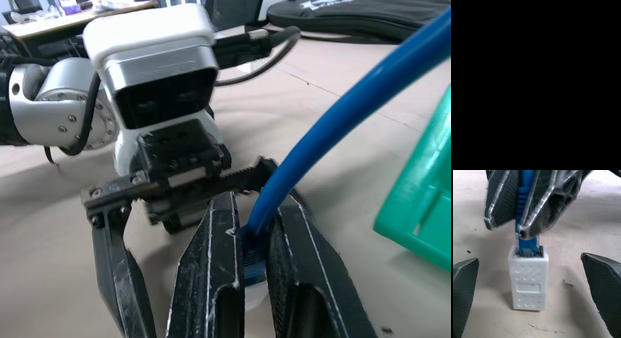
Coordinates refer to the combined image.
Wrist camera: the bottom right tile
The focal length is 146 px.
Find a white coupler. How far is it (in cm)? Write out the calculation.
Position in the image: (529, 277)
Opposite edges: (510, 278), (547, 278)
Size in pixels = 547 − 510 = 37 px
True size ≈ 2.1 cm
Distance from the camera = focal length × true size / size in pixels = 146 × 2.1 / 37 = 8.3 cm
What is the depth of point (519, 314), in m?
0.09
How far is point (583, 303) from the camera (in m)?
0.09
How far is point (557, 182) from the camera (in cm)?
6.0
